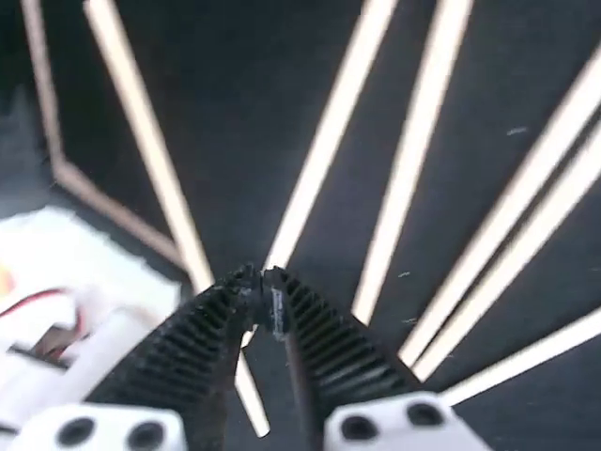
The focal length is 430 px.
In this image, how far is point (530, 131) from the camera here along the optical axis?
0.114 metres

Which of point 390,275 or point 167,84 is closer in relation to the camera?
point 167,84

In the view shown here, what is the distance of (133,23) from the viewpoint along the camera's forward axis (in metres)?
0.113

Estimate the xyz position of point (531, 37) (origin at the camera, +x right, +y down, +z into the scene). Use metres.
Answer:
(0.056, -0.043, 0.102)

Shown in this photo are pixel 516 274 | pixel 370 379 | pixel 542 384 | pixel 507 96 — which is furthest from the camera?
pixel 542 384

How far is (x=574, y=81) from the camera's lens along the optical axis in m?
0.106

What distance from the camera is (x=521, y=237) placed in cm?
13.1

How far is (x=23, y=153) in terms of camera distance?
13.5cm

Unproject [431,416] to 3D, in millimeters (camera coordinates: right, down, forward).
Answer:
(25, 35, 77)

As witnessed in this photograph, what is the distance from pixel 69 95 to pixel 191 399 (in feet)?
0.315

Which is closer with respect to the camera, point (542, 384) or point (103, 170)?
point (103, 170)

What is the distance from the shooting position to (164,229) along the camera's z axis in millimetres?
150

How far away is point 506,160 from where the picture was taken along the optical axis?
0.119 meters

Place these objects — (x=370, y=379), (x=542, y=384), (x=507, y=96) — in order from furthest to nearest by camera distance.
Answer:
(x=542, y=384), (x=507, y=96), (x=370, y=379)

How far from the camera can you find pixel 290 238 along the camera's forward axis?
5.68 inches

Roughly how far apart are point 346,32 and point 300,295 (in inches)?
2.72

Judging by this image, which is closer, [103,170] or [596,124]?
[596,124]

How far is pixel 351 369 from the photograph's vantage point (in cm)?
9.0

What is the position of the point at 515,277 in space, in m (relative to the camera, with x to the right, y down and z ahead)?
(0.072, 0.019, 0.140)

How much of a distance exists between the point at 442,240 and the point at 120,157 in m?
0.106

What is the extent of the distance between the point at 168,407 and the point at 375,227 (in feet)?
0.269

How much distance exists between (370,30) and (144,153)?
76 millimetres

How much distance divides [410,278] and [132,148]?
0.101 metres
